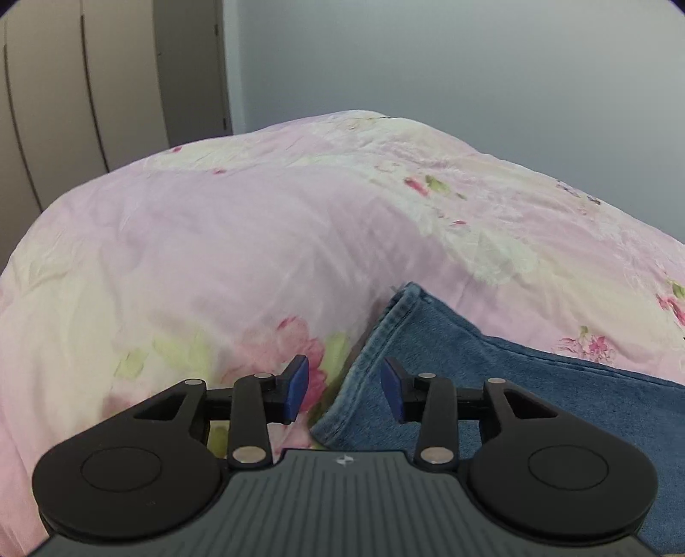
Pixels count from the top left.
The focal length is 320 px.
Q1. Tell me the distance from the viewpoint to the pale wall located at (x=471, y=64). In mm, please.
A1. Maybe 1241mm.

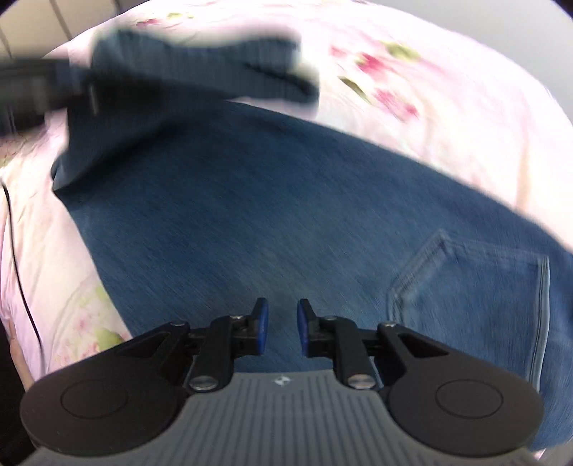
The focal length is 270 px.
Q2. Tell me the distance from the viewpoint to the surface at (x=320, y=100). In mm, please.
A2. Maybe 293mm.

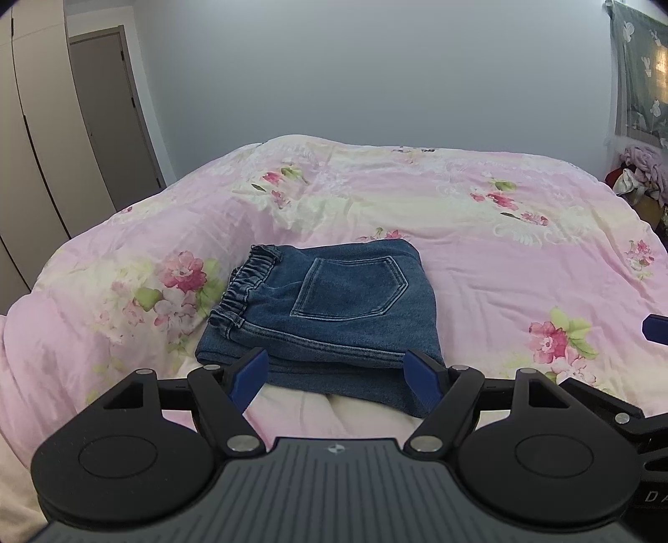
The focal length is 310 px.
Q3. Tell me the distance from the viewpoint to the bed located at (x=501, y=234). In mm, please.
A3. Maybe 543mm.

